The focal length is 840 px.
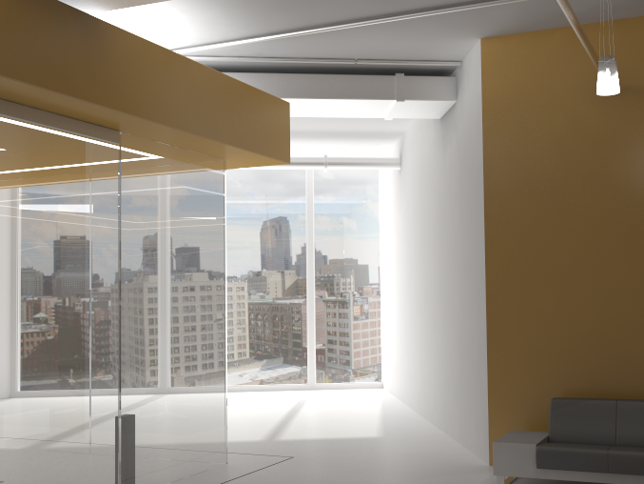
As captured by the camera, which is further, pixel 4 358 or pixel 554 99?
pixel 554 99

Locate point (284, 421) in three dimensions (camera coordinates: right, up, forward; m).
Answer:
(-0.54, -2.60, 12.23)

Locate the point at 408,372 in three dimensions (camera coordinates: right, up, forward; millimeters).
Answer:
(1411, -2115, 13640)

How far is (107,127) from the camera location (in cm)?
758

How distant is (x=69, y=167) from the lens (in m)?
7.18

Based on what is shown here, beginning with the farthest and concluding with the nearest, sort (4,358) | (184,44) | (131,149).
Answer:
(184,44) > (131,149) > (4,358)

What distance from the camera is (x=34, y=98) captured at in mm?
6534

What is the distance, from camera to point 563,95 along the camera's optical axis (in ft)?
28.0

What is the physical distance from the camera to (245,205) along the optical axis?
55.0ft

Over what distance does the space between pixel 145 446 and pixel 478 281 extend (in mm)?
3842

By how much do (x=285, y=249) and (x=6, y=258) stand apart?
10377 mm

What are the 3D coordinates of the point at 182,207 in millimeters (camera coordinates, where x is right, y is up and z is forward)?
(-1397, 346, 8552)

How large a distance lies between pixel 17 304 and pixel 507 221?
15.8 ft

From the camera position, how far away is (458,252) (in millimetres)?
10007

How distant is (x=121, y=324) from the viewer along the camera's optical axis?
7.65 metres

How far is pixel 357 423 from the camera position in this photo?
11880mm

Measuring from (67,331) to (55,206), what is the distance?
103 centimetres

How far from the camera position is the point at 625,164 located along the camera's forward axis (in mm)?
8224

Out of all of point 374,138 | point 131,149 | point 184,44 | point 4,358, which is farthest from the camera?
point 374,138

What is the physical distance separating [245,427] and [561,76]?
20.9ft

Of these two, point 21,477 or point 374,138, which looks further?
point 374,138

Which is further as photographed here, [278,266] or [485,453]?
[278,266]

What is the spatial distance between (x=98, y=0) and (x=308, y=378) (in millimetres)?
11056
